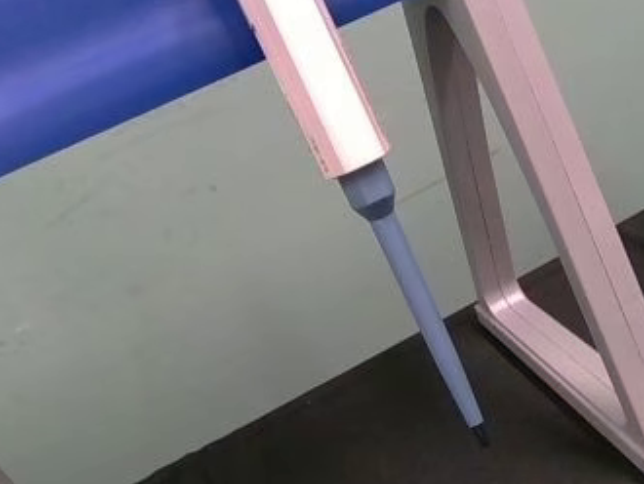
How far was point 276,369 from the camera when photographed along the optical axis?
74.0cm

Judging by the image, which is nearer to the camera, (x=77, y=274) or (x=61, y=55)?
(x=61, y=55)

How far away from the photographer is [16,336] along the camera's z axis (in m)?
0.67

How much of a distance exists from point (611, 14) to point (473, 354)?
48.3 centimetres

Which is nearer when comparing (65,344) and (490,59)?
(490,59)

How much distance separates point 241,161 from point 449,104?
370mm

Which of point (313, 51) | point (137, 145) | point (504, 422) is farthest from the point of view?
point (137, 145)

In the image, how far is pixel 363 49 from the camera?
67.5 centimetres

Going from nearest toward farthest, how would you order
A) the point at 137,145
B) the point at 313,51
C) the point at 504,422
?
the point at 313,51
the point at 504,422
the point at 137,145

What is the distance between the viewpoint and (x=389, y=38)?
670 millimetres

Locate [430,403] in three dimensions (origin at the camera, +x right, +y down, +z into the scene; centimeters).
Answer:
(5.3, 7.9, 37.8)

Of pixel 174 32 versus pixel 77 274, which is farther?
pixel 77 274

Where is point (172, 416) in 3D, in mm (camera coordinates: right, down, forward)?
(-139, 163, 730)

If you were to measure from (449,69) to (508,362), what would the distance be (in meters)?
0.15

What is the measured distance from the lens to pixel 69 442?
0.71 m

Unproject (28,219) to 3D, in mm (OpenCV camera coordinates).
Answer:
(-240, -18, 641)

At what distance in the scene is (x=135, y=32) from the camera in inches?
10.32

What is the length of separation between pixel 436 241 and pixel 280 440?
37.8cm

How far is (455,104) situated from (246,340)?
446 mm

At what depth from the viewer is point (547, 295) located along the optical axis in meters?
0.41

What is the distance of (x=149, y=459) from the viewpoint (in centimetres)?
73.6

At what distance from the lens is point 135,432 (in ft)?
2.38

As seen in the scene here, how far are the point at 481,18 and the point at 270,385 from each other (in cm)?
53.7
